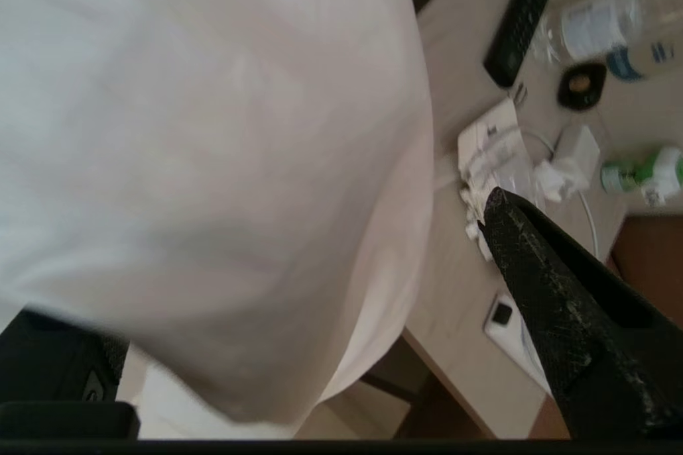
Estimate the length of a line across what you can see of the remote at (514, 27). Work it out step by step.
True size ≈ 4.4 cm
Edge pixels: (500, 22), (533, 35)
Size in the image = √((533 − 500)² + (35 − 22)²) = 35 px
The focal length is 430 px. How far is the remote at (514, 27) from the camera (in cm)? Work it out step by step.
Distance = focal length × true size ÷ size in the image = 430 × 4.4 ÷ 35 = 54.1 cm
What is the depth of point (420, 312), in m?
0.434
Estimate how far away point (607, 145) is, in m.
0.645
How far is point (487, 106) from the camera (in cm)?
49.7
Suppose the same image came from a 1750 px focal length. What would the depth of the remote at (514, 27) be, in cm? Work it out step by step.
Distance = focal length × true size ÷ size in the image = 1750 × 4.4 ÷ 35 = 220.0 cm
